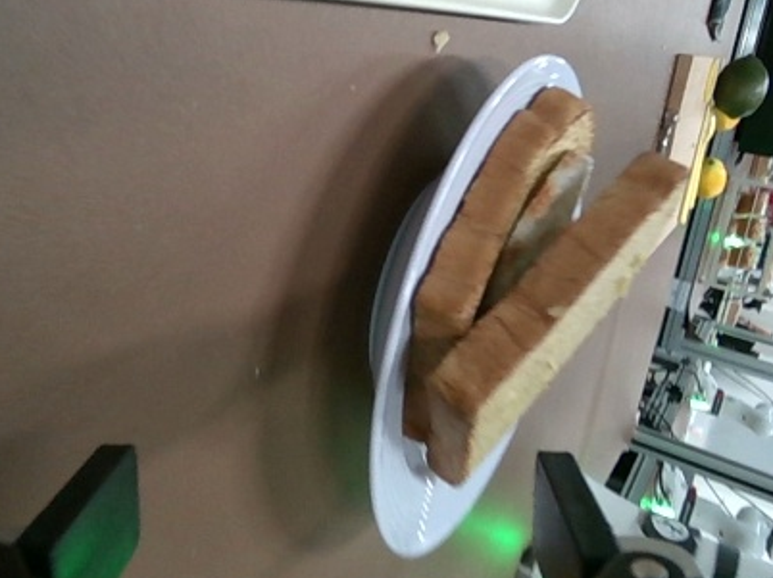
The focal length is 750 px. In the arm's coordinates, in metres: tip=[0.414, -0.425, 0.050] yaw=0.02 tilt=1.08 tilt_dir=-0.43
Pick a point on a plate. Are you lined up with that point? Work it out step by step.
Plate: at (408, 475)
Where the gripper would land if it went straight down: (151, 408)
Gap right in the picture ≈ 0.089 m
Gap up in the picture ≈ -0.093 m
Picture right, in the arm's axes = (cos(yaw), sin(yaw)) = (cos(0.02), sin(0.02)) = (1.000, 0.020)
Picture up, in the arm's axes = (-sin(yaw), cos(yaw)) = (-0.020, 1.000)
Move = gap right · picture right + gap up · picture up = 0.089 · (1.000, 0.020) + (-0.093) · (-0.020, 1.000) = (0.091, -0.091) m
Goal = tip + move = (0.414, -0.425) + (0.091, -0.091) = (0.505, -0.516) m
Length of the move = √(0.091² + (-0.091)²) = 0.129 m
Lined up (within 0.02 m)? 0.129 ≥ 0.02, so no
